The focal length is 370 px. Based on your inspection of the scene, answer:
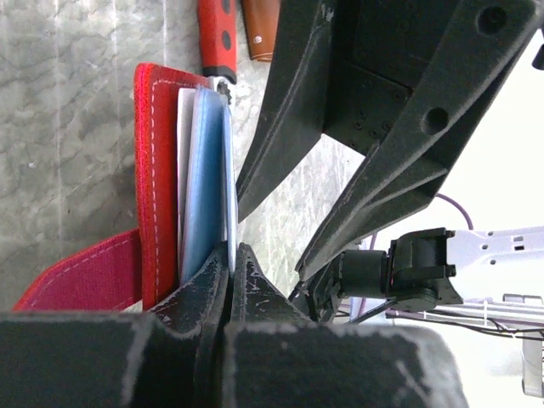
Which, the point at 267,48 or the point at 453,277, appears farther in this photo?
the point at 453,277

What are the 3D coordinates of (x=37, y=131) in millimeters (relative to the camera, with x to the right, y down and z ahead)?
(-106, -33, 159)

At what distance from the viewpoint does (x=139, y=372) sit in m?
0.03

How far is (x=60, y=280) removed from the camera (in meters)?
0.11

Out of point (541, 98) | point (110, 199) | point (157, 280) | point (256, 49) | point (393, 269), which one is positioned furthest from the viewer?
point (541, 98)

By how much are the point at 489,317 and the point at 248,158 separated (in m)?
0.74

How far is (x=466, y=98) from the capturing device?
0.403 ft

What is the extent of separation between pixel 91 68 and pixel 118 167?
52 millimetres

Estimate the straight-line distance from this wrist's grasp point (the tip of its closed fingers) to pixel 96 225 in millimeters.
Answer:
84

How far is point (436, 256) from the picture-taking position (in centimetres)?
41.5

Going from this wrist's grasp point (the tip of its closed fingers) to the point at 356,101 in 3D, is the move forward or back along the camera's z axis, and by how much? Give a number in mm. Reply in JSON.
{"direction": "forward", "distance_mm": 31}

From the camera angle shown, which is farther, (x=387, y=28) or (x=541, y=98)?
(x=541, y=98)

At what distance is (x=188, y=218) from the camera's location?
0.12 metres

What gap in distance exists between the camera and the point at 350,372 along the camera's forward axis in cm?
3.1

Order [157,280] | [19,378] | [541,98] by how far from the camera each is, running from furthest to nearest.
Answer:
1. [541,98]
2. [157,280]
3. [19,378]

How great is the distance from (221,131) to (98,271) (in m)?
0.06

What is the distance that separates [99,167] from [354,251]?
0.37 metres

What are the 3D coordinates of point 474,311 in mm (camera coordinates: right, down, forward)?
(391, 208, 725)

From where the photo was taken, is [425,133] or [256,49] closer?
[425,133]

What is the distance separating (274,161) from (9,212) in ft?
0.38

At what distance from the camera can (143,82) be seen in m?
0.11

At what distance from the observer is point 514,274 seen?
37.0cm

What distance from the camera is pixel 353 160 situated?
62.7cm

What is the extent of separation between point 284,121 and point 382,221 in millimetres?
65

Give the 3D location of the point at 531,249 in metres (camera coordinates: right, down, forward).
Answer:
(0.248, 0.044, 0.362)

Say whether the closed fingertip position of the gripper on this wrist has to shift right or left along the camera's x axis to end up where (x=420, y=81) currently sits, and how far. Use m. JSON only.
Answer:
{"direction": "right", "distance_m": 0.066}

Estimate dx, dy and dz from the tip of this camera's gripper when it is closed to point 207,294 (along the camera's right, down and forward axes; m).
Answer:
(-0.002, 0.004, -0.059)
